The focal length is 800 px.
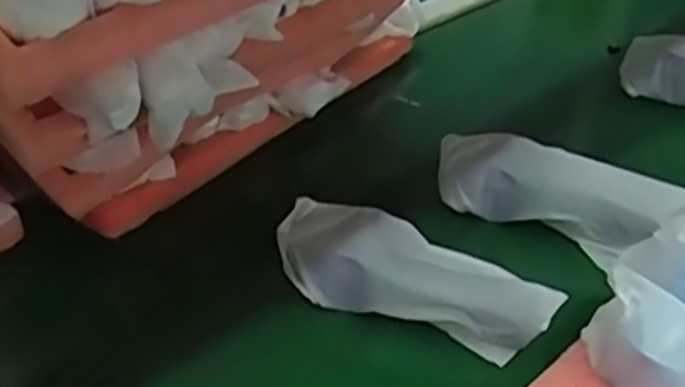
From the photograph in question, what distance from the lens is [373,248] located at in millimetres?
560

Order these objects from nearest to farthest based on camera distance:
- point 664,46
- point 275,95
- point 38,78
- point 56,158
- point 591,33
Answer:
point 38,78 < point 56,158 < point 275,95 < point 664,46 < point 591,33

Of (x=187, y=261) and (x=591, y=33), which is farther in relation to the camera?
(x=591, y=33)

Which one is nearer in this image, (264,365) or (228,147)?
(228,147)

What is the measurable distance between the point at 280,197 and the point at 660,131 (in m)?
0.429

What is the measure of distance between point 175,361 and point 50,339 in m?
0.117

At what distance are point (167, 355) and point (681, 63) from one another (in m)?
0.591

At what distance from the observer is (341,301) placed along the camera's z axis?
0.567 meters

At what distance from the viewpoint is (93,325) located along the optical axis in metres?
0.753

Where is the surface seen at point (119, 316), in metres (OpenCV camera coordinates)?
(-0.212, 0.118, 0.759)

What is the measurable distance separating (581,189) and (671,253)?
0.131 meters

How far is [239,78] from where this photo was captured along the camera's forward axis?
0.571 metres

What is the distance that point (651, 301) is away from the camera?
487 millimetres

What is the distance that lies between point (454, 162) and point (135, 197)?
0.843 ft

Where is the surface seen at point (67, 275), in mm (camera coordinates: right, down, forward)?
(-256, 76, 741)

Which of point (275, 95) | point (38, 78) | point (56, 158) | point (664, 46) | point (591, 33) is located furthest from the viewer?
point (591, 33)

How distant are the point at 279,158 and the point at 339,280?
208 millimetres

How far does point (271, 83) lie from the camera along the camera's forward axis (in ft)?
2.355

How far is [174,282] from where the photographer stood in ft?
2.495

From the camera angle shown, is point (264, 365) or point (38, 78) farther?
point (264, 365)

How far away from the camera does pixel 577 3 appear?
4.475ft

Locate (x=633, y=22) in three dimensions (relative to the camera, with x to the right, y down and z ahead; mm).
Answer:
(470, -276, 1302)

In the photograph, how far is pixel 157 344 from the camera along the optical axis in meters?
0.767
